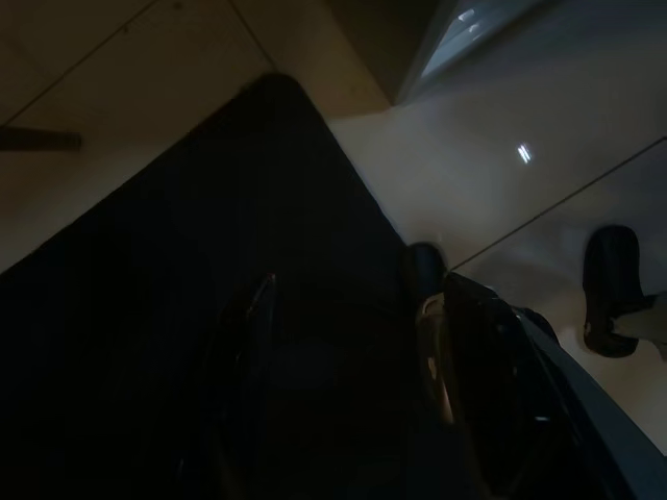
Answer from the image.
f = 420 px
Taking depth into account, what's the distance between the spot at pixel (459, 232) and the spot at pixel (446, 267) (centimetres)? About 5.5 centimetres apart.
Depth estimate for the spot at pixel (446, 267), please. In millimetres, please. It's about 629 millimetres away.
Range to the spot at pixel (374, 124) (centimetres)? About 60.2 centimetres from the camera.
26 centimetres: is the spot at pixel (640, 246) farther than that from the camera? yes
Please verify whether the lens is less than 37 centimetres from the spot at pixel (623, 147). no
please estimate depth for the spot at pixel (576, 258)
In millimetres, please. The camera is 607 millimetres from the spot at pixel (576, 258).
